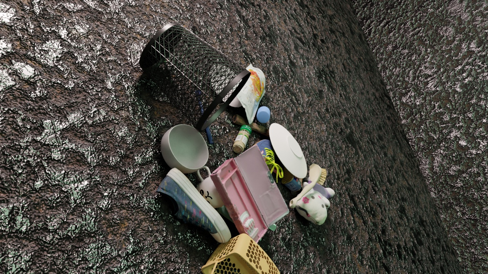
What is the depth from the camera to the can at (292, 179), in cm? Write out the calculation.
Edge pixels: (283, 168), (300, 189)
Real size across the view ≈ 10.0 cm
Apparent size = √((300 − 283)² + (189 − 168)²) = 27 px
Focal length ≈ 350 px
Depth = focal length × real size / apparent size = 350 × 10.0 / 27 = 129.6 cm
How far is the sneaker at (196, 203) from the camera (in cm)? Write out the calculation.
Edge pixels: (167, 172), (227, 241)
Real size across the view ≈ 23.1 cm
Apparent size = √((227 − 167)² + (241 − 172)²) = 91 px
Depth = focal length × real size / apparent size = 350 × 23.1 / 91 = 88.8 cm
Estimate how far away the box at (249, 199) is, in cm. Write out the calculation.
Edge pixels: (226, 160), (264, 235)
Real size across the view ≈ 23.0 cm
Apparent size = √((264 − 226)² + (235 − 160)²) = 84 px
Depth = focal length × real size / apparent size = 350 × 23.0 / 84 = 95.8 cm
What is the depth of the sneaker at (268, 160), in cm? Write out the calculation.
Edge pixels: (261, 140), (281, 178)
Real size across the view ≈ 14.5 cm
Apparent size = √((281 − 261)² + (178 − 140)²) = 43 px
Depth = focal length × real size / apparent size = 350 × 14.5 / 43 = 118.0 cm
